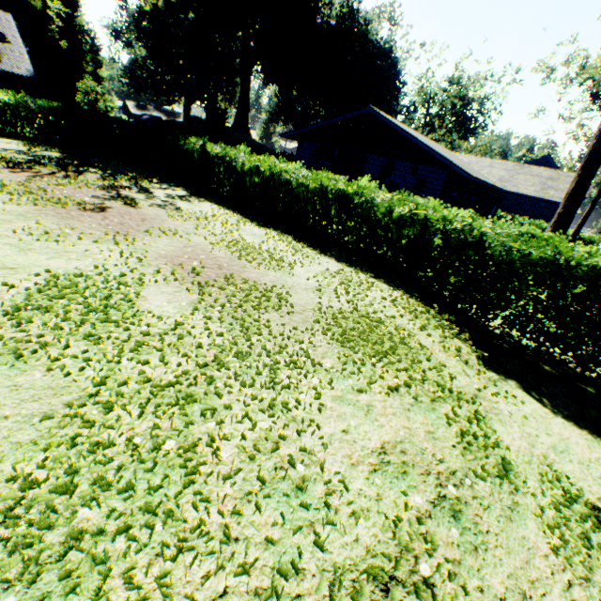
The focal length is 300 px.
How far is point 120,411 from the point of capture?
10.8 ft

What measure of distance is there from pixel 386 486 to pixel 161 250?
23.3 ft

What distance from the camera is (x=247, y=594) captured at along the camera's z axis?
217 centimetres

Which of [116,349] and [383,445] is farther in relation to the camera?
[116,349]

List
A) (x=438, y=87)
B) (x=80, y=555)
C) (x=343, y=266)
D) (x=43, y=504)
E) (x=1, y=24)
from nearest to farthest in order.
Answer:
(x=80, y=555), (x=43, y=504), (x=343, y=266), (x=1, y=24), (x=438, y=87)

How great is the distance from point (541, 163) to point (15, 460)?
62046mm

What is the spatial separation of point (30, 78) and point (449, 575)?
123 ft

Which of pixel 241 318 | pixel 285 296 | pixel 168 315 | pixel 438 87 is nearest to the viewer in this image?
pixel 168 315

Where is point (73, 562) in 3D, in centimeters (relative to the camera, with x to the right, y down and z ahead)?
(-155, 180, 206)

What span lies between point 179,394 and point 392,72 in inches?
2246

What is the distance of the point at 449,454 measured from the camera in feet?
13.0

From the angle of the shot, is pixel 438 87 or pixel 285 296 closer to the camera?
pixel 285 296

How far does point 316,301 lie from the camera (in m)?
6.72

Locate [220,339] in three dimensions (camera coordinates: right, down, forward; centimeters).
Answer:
(-126, 61, 472)

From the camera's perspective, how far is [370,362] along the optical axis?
16.9 feet

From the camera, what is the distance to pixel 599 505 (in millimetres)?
4543

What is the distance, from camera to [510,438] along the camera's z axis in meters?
5.08

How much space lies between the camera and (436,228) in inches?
348

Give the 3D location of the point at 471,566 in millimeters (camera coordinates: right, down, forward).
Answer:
(1755, 2727, 3078)

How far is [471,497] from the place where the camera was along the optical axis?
3.69 m

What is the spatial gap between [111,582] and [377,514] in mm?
2257

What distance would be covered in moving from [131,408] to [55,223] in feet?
23.3

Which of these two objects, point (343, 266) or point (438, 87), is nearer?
point (343, 266)
